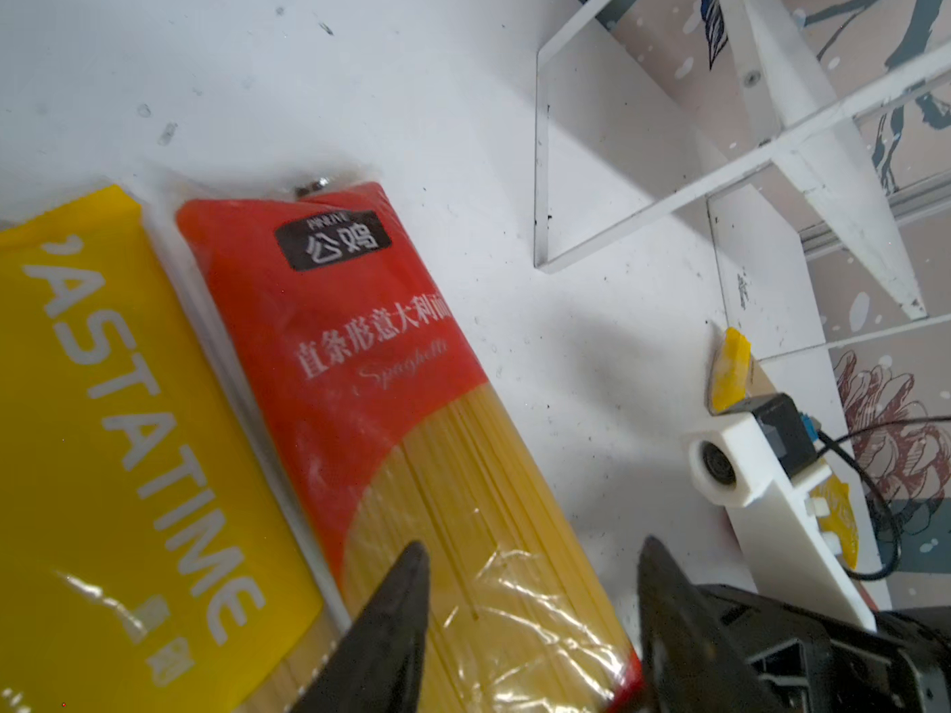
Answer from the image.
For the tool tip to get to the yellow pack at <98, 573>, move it 11.3 cm to the left, 2.7 cm down and 1.7 cm forward.
